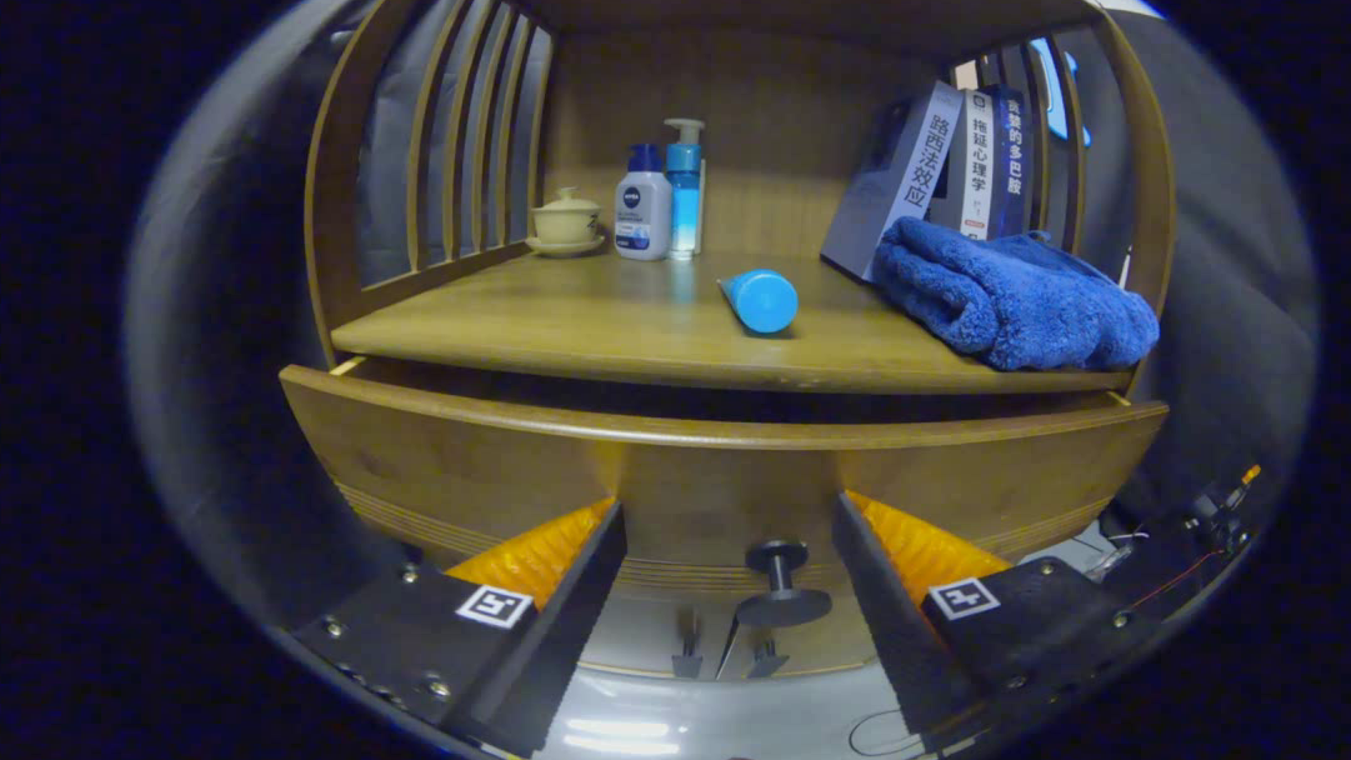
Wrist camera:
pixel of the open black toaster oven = Can't see any open black toaster oven.
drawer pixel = <722, 466>
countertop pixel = <623, 334>
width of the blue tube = 3.4 cm.
